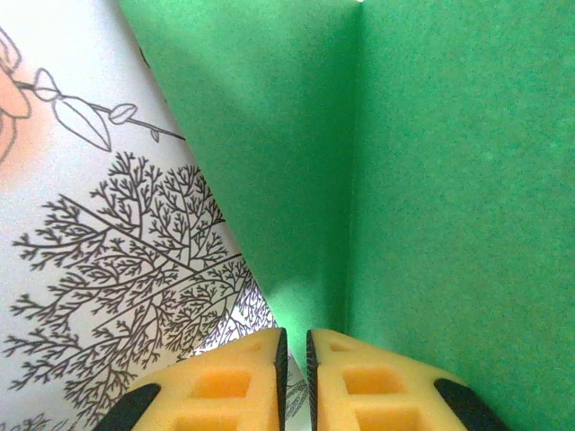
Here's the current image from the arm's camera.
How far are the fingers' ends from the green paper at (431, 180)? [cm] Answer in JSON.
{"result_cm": 5.4}
